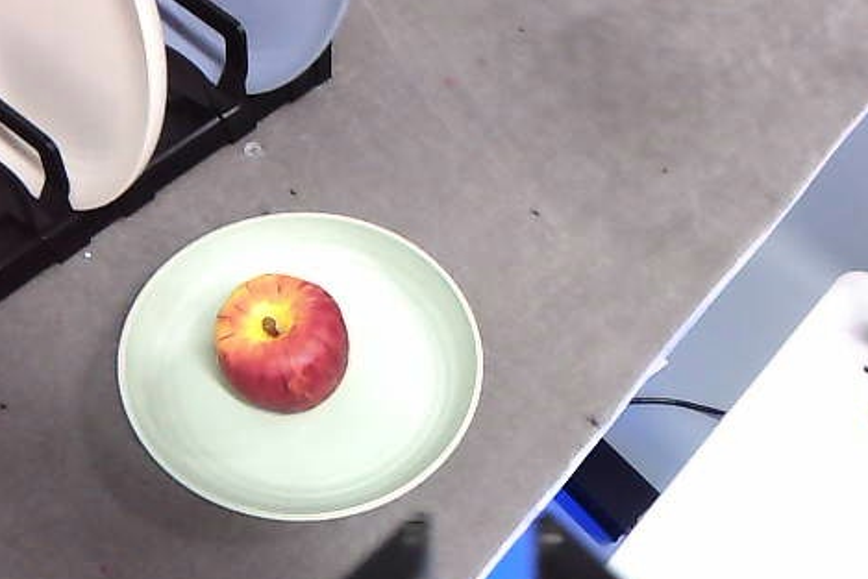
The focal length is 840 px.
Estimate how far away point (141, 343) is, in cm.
47.0
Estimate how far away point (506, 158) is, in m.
0.603
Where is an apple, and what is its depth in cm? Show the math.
Position in the image: (280, 343)
Endpoints: (281, 274), (281, 411)
Size in the image = 411 - 274 = 137 px
Actual size ≈ 7.3 cm
Depth = focal length · actual size / size in the image = 840 · 7.3 / 137 = 44.8 cm
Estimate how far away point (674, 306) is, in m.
0.559
